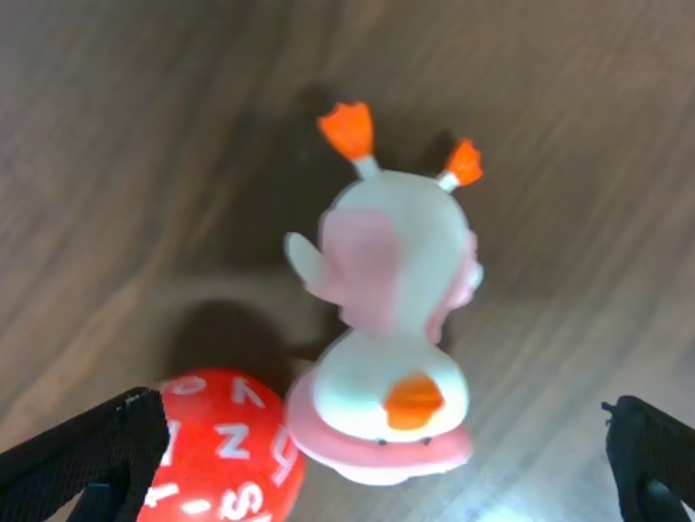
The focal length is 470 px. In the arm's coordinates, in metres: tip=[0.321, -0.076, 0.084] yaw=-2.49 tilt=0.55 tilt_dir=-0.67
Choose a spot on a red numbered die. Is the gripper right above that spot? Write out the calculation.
Red numbered die: at (219, 450)
Spot straight below the gripper: (404, 391)
Offset right in the image ≈ -0.055 m
Offset up in the image ≈ -0.018 m
Image right, in the arm's axes = (cos(yaw), sin(yaw)) = (cos(-2.49), sin(-2.49)) = (-0.795, -0.606)
Image up, in the arm's axes = (-sin(yaw), cos(yaw)) = (0.606, -0.795)
Move = offset right * image right + offset up * image up = -0.055 * (-0.795, -0.606) + (-0.018) * (0.606, -0.795) = (0.033, 0.048) m
Goal = tip + move = (0.321, -0.076) + (0.033, 0.048) = (0.354, -0.028) m
Distance to move = sqrt(0.033^2 + 0.048^2) = 0.058 m
Lined up (within 0.02 m)? 0.058 >= 0.02, so no
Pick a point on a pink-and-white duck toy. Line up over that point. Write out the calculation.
Pink-and-white duck toy: at (385, 303)
Spot straight below the gripper: (404, 391)
Offset right in the image ≈ -0.006 m
Offset up in the image ≈ 0.026 m
Image right, in the arm's axes = (cos(yaw), sin(yaw)) = (cos(-2.49), sin(-2.49)) = (-0.795, -0.606)
Image up, in the arm's axes = (-sin(yaw), cos(yaw)) = (0.606, -0.795)
Move = offset right * image right + offset up * image up = -0.006 * (-0.795, -0.606) + 0.026 * (0.606, -0.795) = (0.021, -0.017) m
Goal = tip + move = (0.321, -0.076) + (0.021, -0.017) = (0.342, -0.093) m
Distance to move = sqrt(0.021^2 + (-0.017)^2) = 0.027 m
Lined up before the move (within 0.02 m)? 0.027 >= 0.02, so no
